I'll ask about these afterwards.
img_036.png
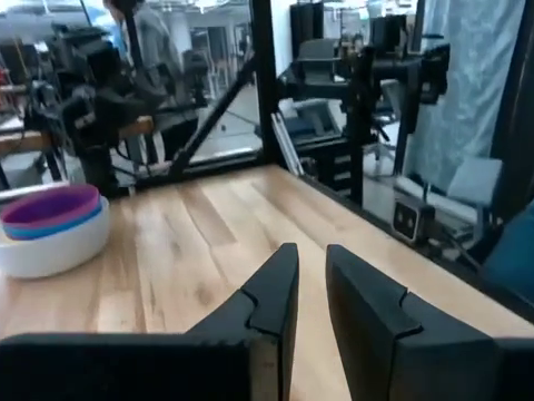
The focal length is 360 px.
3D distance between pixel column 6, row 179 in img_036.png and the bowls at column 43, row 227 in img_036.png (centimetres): 148.0
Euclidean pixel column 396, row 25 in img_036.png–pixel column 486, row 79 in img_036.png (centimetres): 163.6
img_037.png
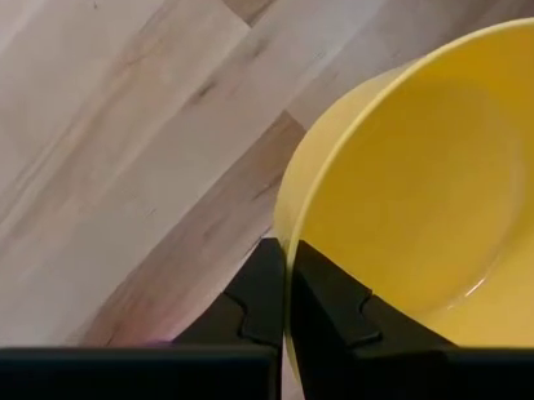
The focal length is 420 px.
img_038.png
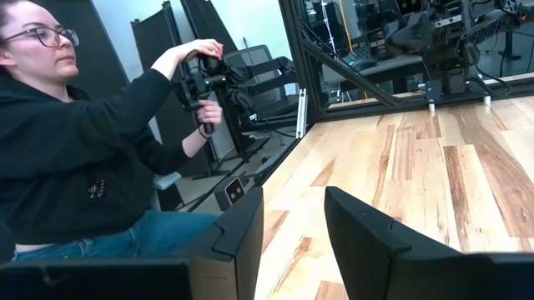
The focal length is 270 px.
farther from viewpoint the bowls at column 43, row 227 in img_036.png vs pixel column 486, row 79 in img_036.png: pixel column 486, row 79 in img_036.png
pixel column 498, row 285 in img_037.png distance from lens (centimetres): 15.5
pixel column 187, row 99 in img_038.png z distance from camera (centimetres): 61.9
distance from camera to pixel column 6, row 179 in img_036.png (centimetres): 162.3
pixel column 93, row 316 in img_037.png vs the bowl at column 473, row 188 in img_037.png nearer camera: bowl at column 473, row 188 in img_037.png
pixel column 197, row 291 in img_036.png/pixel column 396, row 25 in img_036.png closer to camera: pixel column 197, row 291 in img_036.png
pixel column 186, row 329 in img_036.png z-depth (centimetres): 34.6
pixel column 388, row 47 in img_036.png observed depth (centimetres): 79.8
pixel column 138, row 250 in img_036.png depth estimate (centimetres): 49.9
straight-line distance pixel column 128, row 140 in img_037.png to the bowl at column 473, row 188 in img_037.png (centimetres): 17.7
